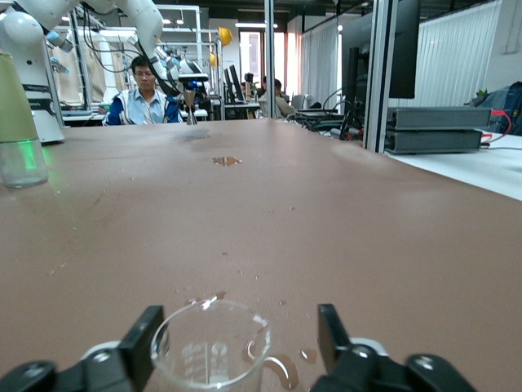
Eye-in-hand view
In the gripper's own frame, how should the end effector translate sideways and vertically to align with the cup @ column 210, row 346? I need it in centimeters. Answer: left 2.3 cm; down 4.4 cm
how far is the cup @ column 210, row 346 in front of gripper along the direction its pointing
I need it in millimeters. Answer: around 40 mm
